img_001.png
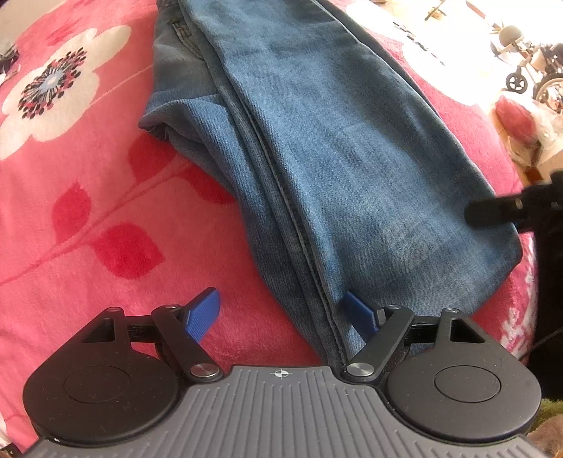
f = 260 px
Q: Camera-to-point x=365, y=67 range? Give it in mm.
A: 174
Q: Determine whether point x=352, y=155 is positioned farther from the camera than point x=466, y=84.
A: no
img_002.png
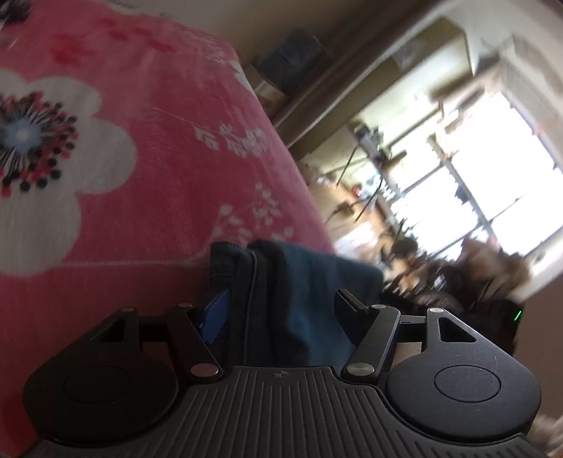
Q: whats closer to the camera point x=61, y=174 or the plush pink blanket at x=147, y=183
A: point x=61, y=174
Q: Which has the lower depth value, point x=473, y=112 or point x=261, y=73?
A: point x=261, y=73
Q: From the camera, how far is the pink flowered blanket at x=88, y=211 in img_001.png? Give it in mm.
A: 158
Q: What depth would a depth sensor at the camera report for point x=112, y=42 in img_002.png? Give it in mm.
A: 251
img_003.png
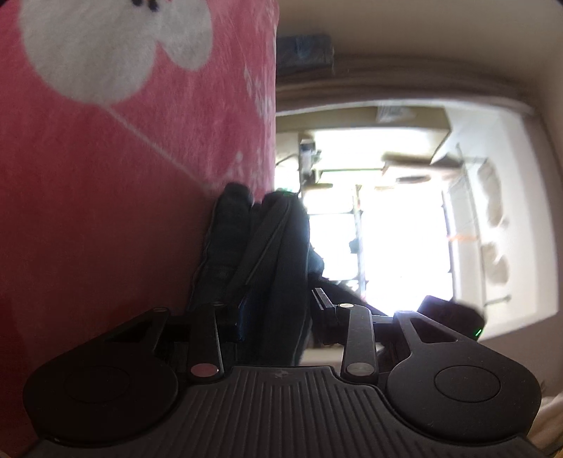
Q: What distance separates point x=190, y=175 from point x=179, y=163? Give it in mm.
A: 14
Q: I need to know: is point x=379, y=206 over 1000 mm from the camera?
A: yes
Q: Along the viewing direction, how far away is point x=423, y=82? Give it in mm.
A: 1218
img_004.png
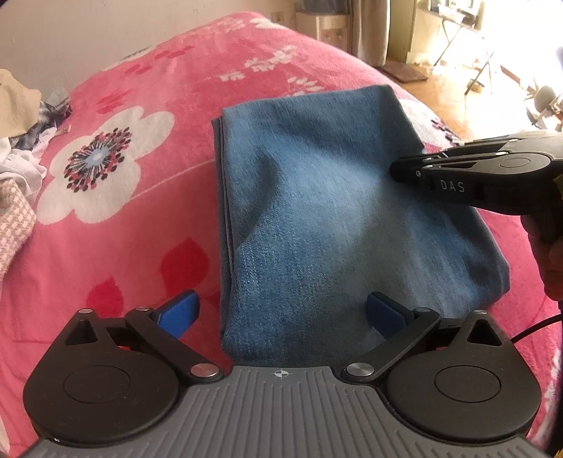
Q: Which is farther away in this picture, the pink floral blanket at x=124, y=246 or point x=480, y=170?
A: pink floral blanket at x=124, y=246
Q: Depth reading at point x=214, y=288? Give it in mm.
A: 189
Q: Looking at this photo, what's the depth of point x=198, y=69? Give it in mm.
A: 401
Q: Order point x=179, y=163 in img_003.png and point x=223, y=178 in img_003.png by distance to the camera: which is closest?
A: point x=179, y=163 in img_003.png
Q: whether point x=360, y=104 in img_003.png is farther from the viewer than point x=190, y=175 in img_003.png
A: yes
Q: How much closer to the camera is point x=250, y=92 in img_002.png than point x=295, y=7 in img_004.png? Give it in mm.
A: 655
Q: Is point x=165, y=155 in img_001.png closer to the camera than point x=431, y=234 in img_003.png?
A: yes
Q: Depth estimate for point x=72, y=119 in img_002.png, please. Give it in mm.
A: 158
